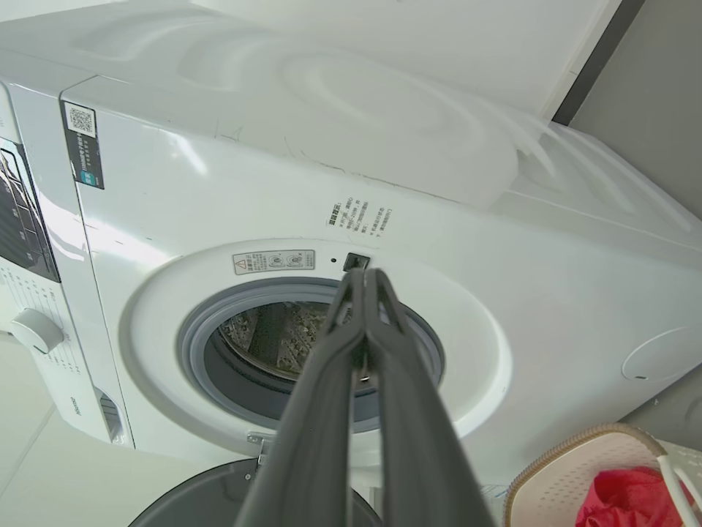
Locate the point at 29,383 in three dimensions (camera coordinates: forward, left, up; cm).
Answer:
(107.9, 97.0, -36.3)

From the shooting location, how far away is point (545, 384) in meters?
0.448

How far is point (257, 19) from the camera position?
2.326 ft

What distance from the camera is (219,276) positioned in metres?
0.371

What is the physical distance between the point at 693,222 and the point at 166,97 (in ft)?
2.088

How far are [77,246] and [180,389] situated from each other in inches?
10.64

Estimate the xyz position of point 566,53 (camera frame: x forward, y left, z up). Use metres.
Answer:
(0.733, -0.455, 0.446)

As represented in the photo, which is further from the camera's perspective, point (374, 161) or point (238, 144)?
point (374, 161)

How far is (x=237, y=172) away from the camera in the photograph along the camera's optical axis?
276 mm

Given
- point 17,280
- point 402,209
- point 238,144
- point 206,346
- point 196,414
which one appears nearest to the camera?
point 238,144

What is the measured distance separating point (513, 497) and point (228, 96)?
0.648 m

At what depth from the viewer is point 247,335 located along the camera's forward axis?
0.670m

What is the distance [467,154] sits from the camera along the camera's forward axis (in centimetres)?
39.1

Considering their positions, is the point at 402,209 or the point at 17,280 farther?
the point at 17,280

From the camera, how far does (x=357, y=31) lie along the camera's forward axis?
0.729 metres

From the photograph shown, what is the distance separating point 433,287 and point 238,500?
44.7cm

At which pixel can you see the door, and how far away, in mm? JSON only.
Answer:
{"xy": [187, 502], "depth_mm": 536}

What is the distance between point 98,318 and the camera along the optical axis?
39.6 centimetres
